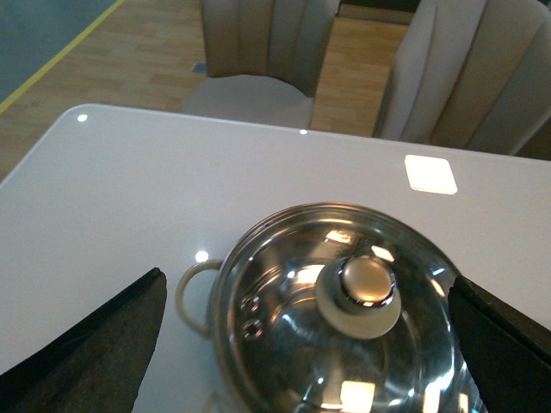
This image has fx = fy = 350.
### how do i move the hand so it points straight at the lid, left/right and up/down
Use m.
right: 0.035; down: 0.136

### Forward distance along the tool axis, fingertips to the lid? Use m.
0.112

